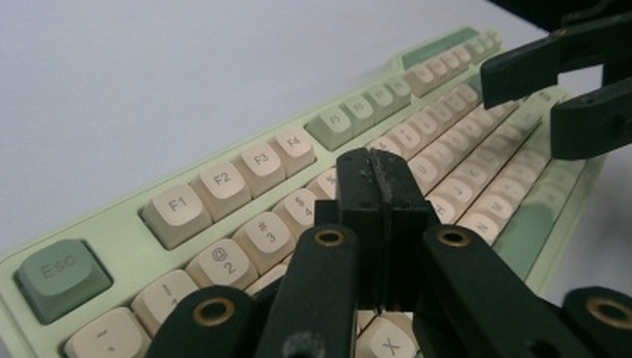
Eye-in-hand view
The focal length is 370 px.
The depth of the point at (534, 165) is 205mm.
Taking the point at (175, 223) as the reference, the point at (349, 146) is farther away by 57mm.
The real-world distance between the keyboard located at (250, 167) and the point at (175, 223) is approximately 36mm.
